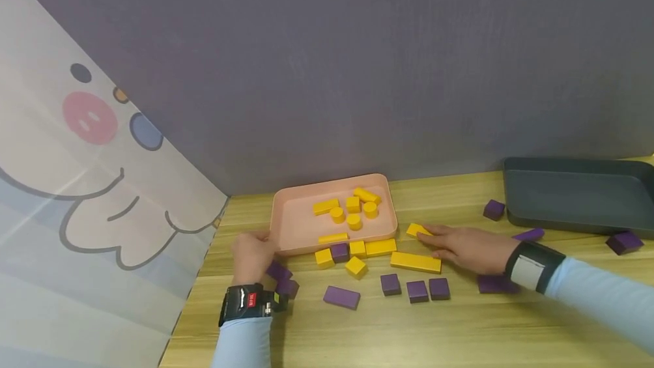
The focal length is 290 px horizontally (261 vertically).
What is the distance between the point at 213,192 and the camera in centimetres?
74.5

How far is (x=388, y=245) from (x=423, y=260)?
0.073 meters

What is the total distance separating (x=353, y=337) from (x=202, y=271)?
35.5cm

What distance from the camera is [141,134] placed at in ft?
1.811

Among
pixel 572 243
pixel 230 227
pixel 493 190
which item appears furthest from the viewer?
pixel 230 227

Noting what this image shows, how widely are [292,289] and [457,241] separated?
30.5 centimetres

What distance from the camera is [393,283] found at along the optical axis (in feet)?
1.666

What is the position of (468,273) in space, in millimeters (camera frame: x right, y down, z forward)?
(247, 174, 496)

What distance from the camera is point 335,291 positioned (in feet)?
1.732

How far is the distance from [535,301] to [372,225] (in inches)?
12.46

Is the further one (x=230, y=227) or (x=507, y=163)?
(x=230, y=227)

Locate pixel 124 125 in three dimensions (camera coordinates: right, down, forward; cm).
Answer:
(-33.7, -10.8, 52.1)

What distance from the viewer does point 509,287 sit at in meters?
0.467

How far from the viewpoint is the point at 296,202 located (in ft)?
2.328

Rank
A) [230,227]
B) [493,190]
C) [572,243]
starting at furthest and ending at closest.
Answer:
[230,227]
[493,190]
[572,243]

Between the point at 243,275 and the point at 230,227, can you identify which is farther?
the point at 230,227

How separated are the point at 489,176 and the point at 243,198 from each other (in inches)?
23.64

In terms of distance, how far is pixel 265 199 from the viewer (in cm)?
75.6

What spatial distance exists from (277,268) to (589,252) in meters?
0.564

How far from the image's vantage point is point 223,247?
684 mm

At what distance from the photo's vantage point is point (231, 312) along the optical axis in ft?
1.476

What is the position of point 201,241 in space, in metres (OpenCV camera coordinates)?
(-0.274, 0.141, 0.677)
